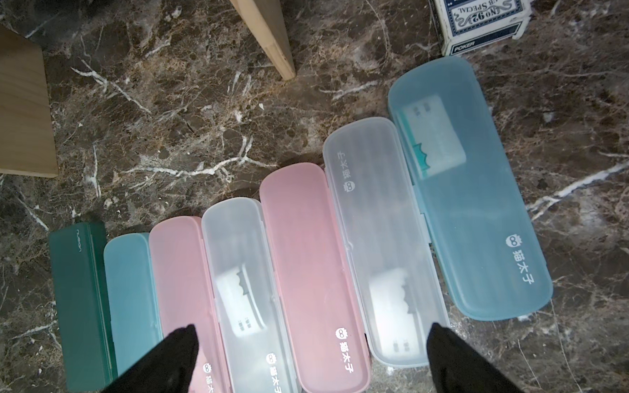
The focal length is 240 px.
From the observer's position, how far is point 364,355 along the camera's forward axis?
22.8 centimetres

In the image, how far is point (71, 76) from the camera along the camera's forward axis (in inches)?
14.00

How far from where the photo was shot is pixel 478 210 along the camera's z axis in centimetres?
21.1

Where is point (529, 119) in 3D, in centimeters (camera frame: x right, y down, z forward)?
(19.2, -6.4, 22.1)

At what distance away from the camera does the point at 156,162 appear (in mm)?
315

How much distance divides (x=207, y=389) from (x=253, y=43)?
0.38m

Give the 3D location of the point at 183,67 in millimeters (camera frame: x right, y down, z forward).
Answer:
(-170, -156, 310)

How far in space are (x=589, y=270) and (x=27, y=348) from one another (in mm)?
717

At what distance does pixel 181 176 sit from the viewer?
1.001 feet

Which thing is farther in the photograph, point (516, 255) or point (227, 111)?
point (227, 111)

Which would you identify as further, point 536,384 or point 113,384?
point 536,384

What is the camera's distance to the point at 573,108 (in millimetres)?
214

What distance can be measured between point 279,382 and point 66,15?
0.57 meters

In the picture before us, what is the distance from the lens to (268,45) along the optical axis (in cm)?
21.6

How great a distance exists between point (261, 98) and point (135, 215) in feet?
0.75

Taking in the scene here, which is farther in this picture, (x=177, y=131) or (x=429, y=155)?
(x=177, y=131)

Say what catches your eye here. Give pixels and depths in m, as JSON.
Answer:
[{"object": "card box", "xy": [477, 13], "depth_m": 0.217}]

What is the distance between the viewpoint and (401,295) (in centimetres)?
22.4
